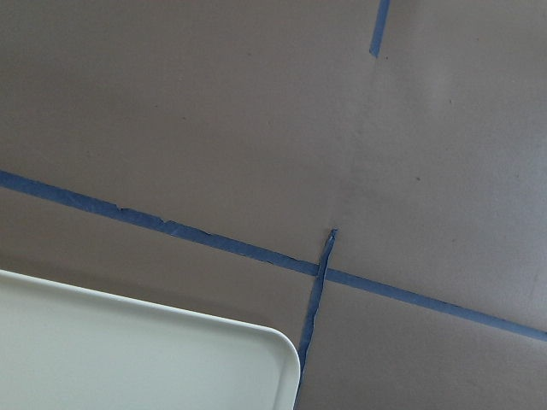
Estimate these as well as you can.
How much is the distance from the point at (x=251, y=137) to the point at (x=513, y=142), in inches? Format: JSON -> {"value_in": 12}
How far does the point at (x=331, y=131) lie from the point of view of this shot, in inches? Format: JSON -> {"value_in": 14}
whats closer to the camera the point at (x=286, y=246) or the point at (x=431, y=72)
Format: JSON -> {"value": "point at (x=286, y=246)"}
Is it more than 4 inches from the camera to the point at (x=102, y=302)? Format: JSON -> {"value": true}
